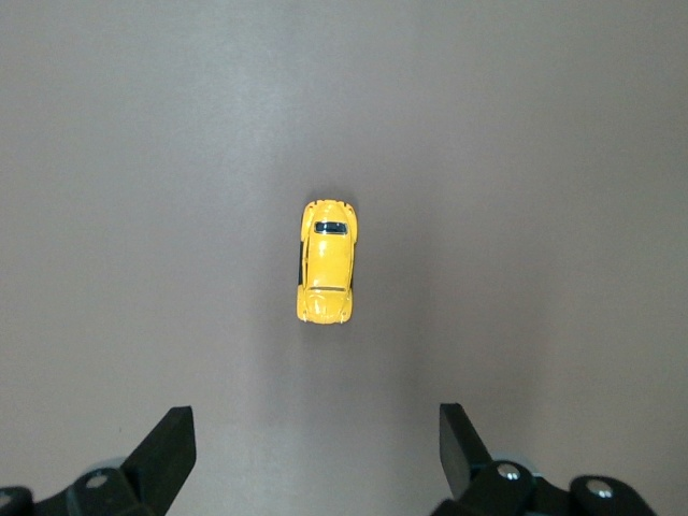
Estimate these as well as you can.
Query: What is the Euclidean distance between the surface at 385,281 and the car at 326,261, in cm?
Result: Approximately 6.9 centimeters.
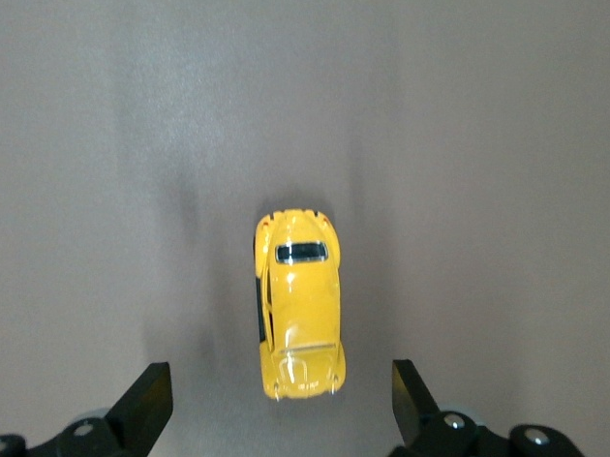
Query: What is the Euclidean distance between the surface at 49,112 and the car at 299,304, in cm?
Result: Approximately 16.6 centimeters.
